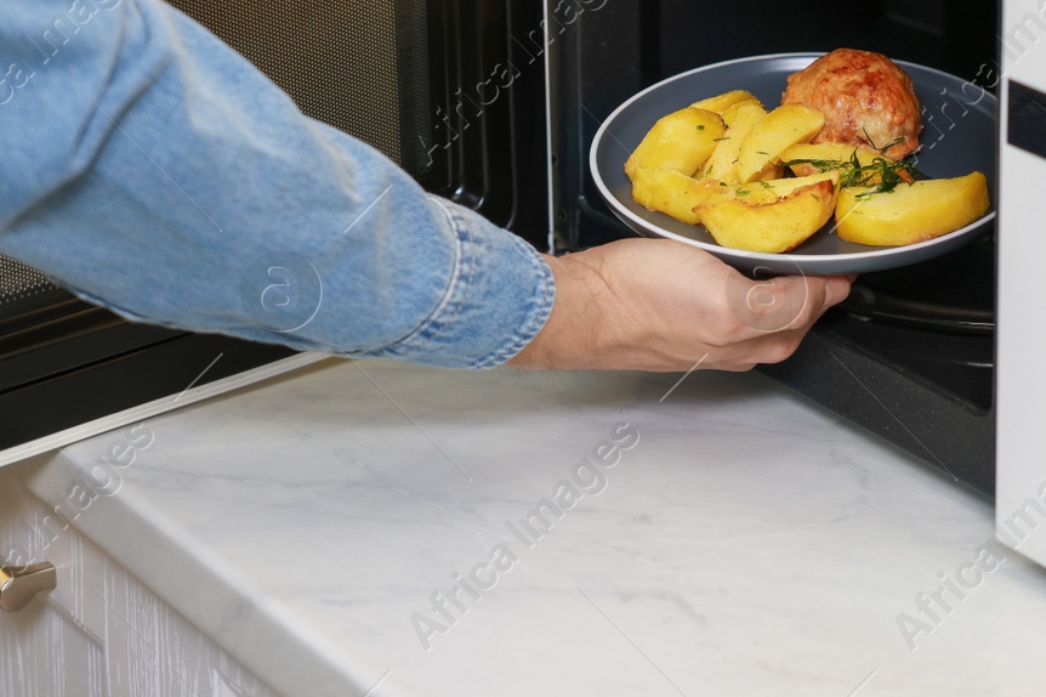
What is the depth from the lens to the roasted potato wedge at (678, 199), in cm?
214.2
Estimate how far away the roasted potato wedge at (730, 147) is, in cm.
215.8
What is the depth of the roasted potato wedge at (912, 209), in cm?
207.5
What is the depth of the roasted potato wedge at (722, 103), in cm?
220.5
